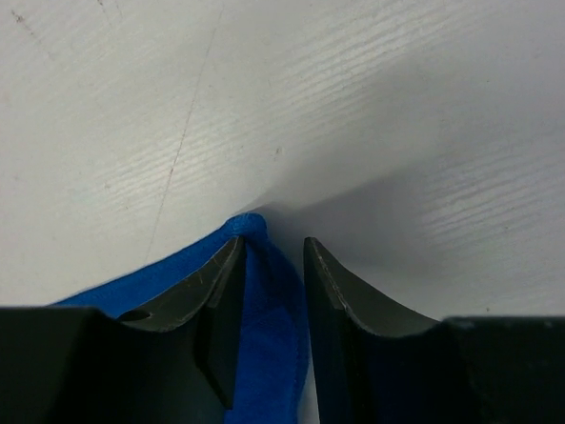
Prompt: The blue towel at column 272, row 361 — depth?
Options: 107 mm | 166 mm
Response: 166 mm

